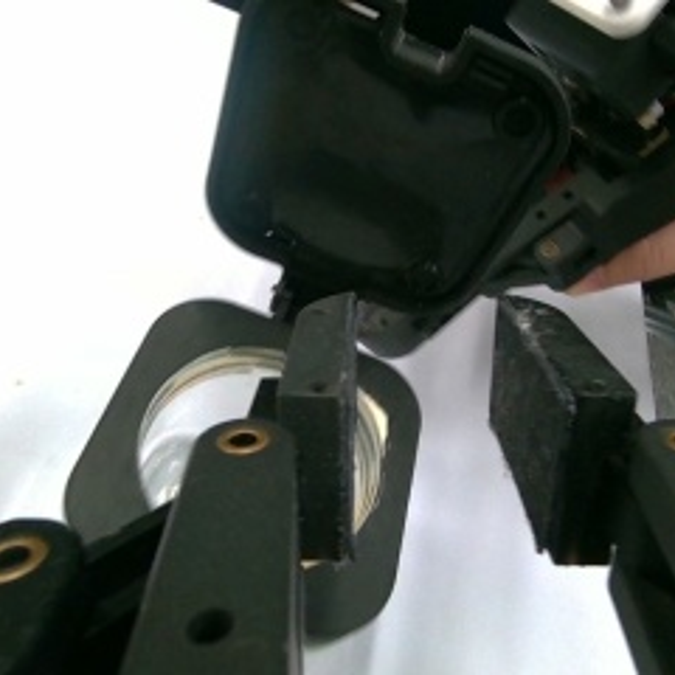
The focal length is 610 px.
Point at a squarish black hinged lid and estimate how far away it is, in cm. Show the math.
Location: (392, 139)
Endpoints: (222, 112), (541, 192)
Apparent span = √((541 - 222)² + (192 - 112)²) = 329 px
True span ≈ 7.7 cm
Distance = focal length · true span / apparent span = 610 · 7.7 / 329 = 14.3 cm
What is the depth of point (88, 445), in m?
0.135
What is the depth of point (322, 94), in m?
0.136
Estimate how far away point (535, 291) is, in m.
0.331
